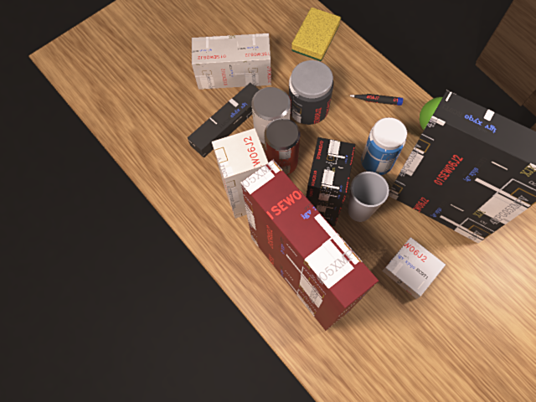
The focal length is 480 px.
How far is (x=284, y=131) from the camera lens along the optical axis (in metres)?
0.870

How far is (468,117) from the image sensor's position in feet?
2.197

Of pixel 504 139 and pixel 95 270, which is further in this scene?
pixel 95 270

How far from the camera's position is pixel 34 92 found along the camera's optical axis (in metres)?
2.142

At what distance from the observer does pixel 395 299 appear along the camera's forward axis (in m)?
0.878

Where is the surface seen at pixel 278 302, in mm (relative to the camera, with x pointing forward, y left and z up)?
(880, -19, -187)

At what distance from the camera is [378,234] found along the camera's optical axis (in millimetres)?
923

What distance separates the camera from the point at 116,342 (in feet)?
5.729

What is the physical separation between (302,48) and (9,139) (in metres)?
1.559

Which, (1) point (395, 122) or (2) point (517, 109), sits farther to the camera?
(2) point (517, 109)

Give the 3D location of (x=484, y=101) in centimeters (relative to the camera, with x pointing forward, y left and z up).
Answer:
(207.5, -94.0, 43.1)

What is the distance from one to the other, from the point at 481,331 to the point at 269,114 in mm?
551

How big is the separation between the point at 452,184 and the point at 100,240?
4.830 feet

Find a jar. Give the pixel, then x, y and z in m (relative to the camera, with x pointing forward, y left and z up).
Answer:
(310, 91), at (0.910, -0.081, 0.208)

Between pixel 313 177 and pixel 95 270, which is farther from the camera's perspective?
pixel 95 270

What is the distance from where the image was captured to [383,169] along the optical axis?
93.5cm

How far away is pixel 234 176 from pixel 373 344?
0.391 metres

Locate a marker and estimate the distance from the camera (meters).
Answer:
[379, 99], 1.014 meters

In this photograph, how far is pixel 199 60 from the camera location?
3.177 feet
